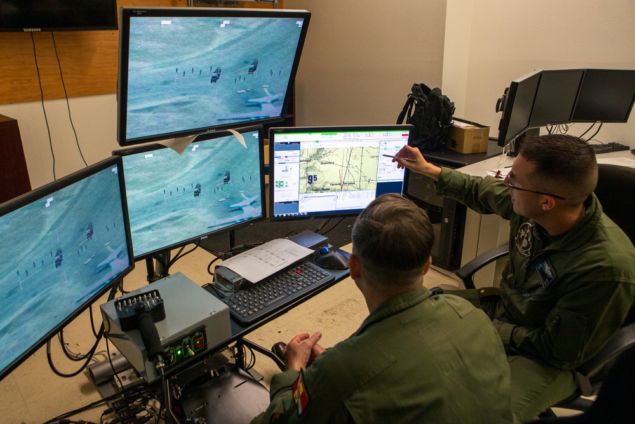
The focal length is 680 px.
In terms of distance to the camera, between the black backpack located at (428, 117) and the black keyboard located at (276, 291) the larger belongs to the black backpack.
The estimated depth of the computer monitor located at (205, 68) from the camera is 2.23 metres.
Seen from the camera, the cable located at (42, 106) lies at a depth of 3.87 metres.
The range from the camera to point (528, 308) is 2.29 metres.
